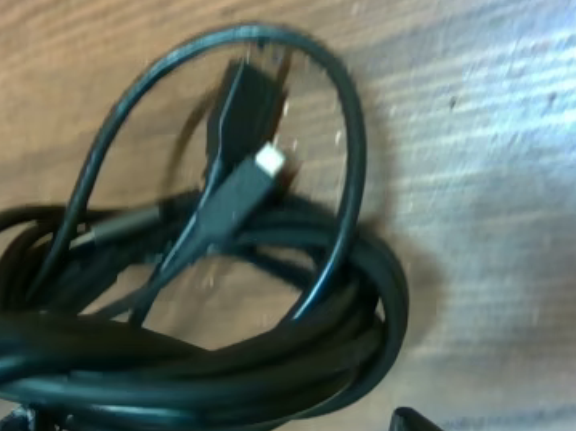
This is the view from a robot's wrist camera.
Prompt: Tell me how far into the scene point x=450, y=215 sits, measured from the camera.
Response: 14.7 cm.

Prompt: Find out if point x=560, y=274 is farther than 33 cm from the camera
Response: No.

Prompt: How far back from the lens is point x=332, y=15?
Response: 16.1 cm.

Prompt: What's the additional depth of point x=18, y=37 compared with point x=459, y=194?
Response: 7.1 cm.

Prompt: Tell me the distance from the camera to point x=161, y=314.
Response: 18.4 cm.

Prompt: Work out how far point x=411, y=178 is from the camera's viewpoint.
Response: 15.1 cm.

Prompt: Any idea how far point x=459, y=194 is from point x=18, y=37?
Response: 19.2 cm.

